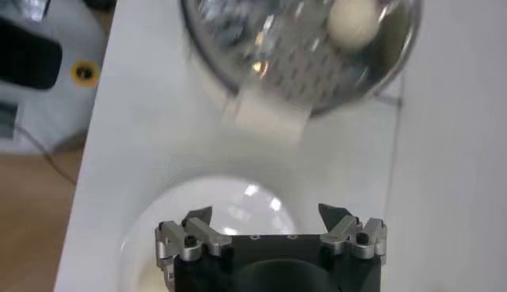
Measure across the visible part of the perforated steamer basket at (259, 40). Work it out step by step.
Physical size ≈ 24.8 cm
Edge pixels: (200, 57), (407, 57)
Size in the image = 407 - 200 = 207 px
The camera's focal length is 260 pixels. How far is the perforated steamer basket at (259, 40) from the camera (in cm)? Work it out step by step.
Depth = focal length · physical size / size in the image = 260 · 24.8 / 207 = 31.1 cm
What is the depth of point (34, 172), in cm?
97.2
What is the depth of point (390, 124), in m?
0.568
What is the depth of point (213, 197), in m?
0.448
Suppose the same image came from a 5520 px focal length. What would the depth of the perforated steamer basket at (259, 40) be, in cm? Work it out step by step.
Depth = focal length · physical size / size in the image = 5520 · 24.8 / 207 = 661.3 cm
